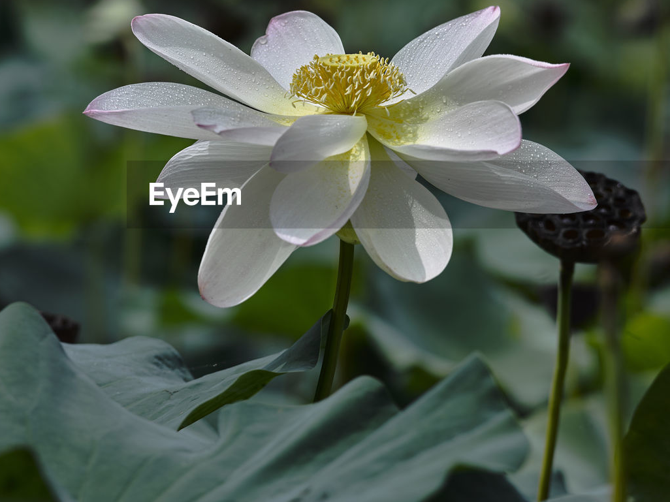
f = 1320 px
Q1. How far does the yellow flower center @ (347, 83) extend at its longest? In cm, please.
A1. Maybe 5.6 cm.

Q2. how far between the large green leaf @ (165, 459) and the white lotus flower @ (352, 140)
In cm, please.
A2. It comes to 16.4 cm.

Q3. What is the longest measurement of the white lotus flower? In cm, please.
A3. Roughly 22.8 cm at its longest.

Q4. what is distance of the flower stem @ (558, 376) to the camera
In cm, please.
A4. The camera is 64.4 cm from the flower stem @ (558, 376).

